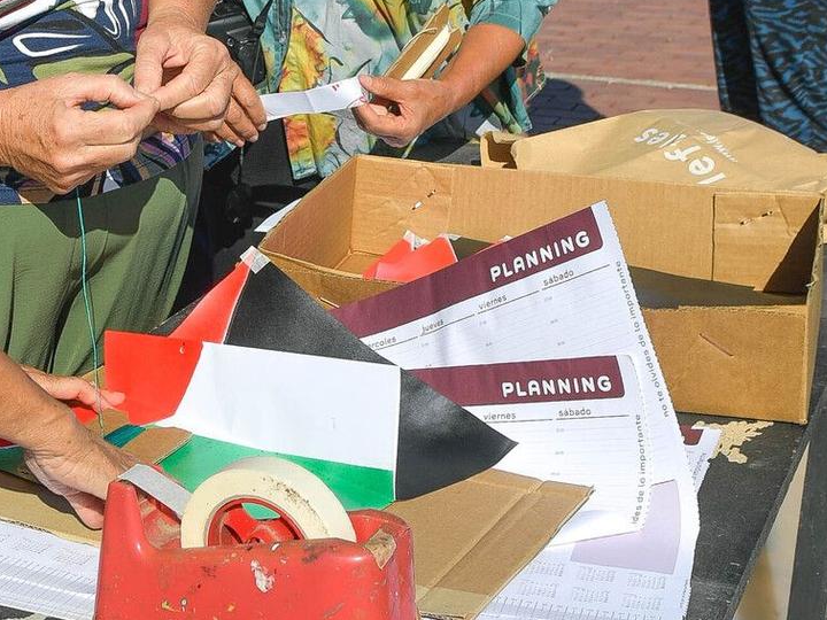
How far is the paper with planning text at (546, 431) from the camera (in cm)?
164.6
